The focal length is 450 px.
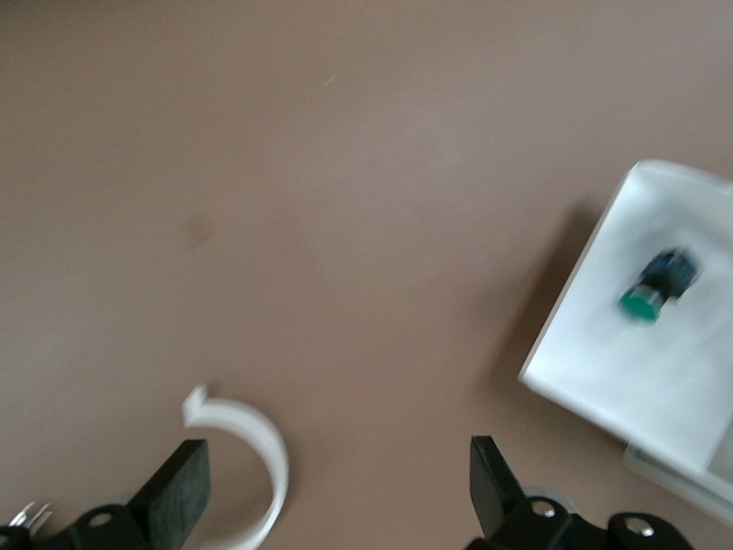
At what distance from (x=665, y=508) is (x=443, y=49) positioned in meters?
0.621

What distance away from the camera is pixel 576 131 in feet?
1.762

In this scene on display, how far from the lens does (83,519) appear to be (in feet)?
0.342

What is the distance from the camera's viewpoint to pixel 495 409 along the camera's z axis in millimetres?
515

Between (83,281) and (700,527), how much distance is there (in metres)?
0.779

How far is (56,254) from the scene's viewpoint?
43.6 centimetres

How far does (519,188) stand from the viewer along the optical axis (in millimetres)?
523

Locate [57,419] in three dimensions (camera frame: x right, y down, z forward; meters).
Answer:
(-0.309, 0.139, 0.435)

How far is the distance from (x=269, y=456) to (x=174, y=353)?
14.6 centimetres

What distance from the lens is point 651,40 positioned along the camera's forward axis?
55.5 centimetres

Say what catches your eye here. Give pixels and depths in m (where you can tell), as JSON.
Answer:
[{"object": "drawer", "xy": [641, 371], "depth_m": 0.534}, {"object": "button", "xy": [661, 285]}]

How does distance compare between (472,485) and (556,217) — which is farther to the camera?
(556,217)

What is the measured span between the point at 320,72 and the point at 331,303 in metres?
0.252

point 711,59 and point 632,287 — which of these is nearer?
point 632,287

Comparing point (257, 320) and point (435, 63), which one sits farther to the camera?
point (435, 63)

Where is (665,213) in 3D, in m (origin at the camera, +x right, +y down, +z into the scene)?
(0.356, -0.080, 0.530)

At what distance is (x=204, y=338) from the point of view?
1.509 ft

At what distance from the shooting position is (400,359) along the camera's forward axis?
0.496m
